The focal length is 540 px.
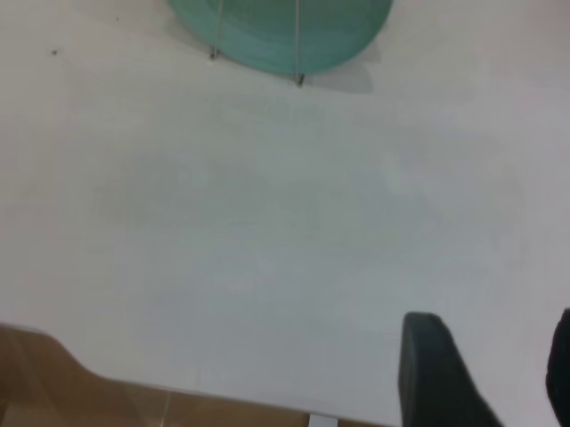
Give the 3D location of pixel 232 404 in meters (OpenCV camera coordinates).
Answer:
(-0.035, 0.137, 0.398)

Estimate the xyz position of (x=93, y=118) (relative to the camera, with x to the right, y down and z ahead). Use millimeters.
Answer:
(-164, -88, 480)

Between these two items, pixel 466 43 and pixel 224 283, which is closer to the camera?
pixel 224 283

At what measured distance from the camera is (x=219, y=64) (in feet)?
1.686

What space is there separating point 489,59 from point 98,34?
38.0 cm

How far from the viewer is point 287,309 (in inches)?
16.70

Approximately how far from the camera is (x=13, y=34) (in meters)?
0.510

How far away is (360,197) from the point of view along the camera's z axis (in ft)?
1.535

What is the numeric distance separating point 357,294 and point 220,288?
10.9 centimetres

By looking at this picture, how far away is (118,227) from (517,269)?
33.0 cm

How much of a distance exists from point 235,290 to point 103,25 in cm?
29.2

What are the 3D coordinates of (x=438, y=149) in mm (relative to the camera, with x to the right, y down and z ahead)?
(144, -62, 494)

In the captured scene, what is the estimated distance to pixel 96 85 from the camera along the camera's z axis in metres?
0.494

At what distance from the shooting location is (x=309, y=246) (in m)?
0.446

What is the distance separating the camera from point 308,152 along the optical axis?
0.483 meters

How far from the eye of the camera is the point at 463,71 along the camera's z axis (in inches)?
20.93

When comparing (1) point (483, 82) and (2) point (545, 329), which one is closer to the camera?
(2) point (545, 329)

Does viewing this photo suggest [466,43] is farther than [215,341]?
Yes

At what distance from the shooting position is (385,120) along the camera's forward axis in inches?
19.77

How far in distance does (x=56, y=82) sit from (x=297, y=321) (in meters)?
0.305

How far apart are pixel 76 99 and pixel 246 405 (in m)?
0.303
